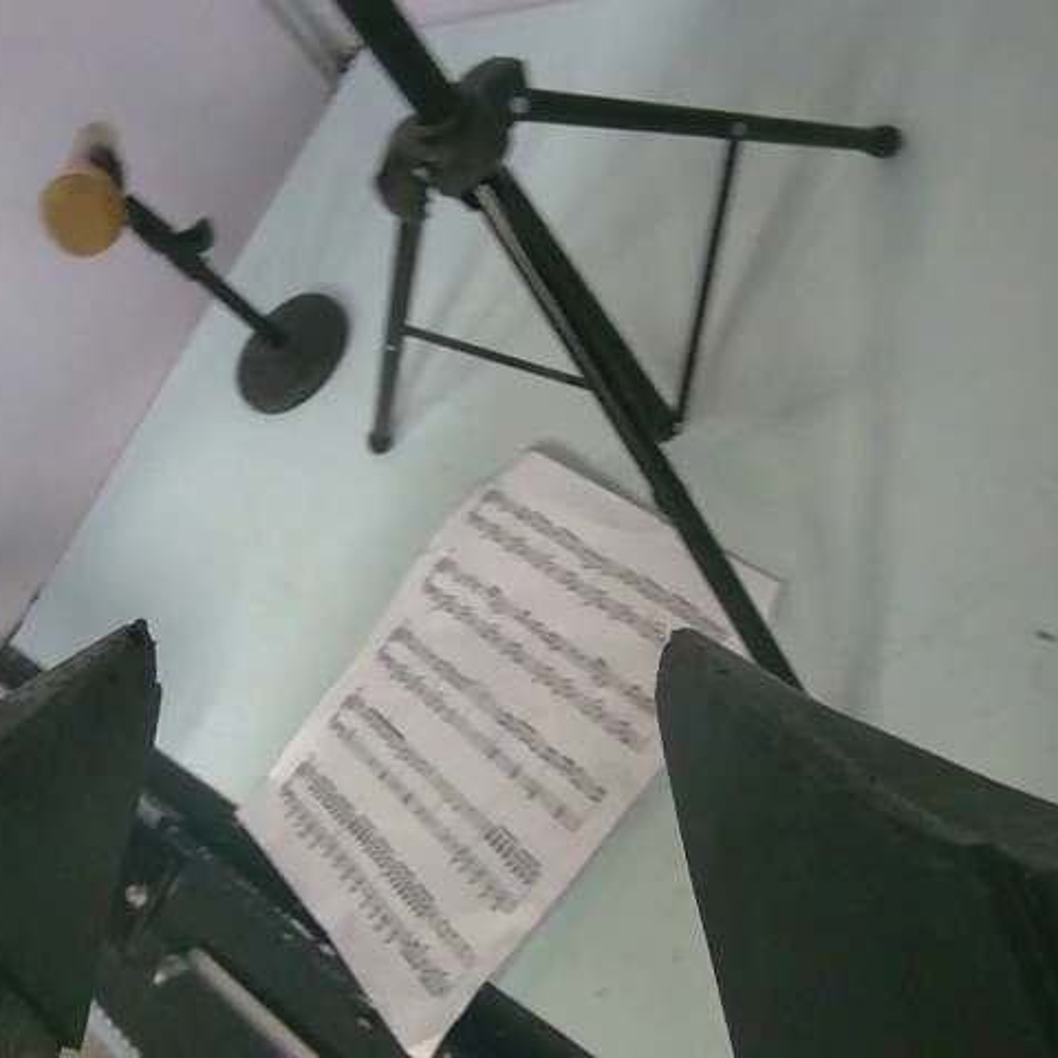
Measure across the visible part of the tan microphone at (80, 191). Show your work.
Real span ≈ 4.6 cm
Endpoints: (43, 195), (121, 187)
Span in the image = √((121 − 43)² + (195 − 187)²) = 78 px
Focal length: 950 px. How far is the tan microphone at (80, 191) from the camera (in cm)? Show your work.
Distance from the camera = focal length × real span ÷ span in the image = 950 × 4.6 ÷ 78 = 56.0 cm
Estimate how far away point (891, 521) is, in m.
0.464
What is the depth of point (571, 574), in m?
0.554
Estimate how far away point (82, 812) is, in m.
0.112
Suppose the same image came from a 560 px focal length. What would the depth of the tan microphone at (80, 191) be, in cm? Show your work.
Distance from the camera = focal length × real span ÷ span in the image = 560 × 4.6 ÷ 78 = 33.0 cm
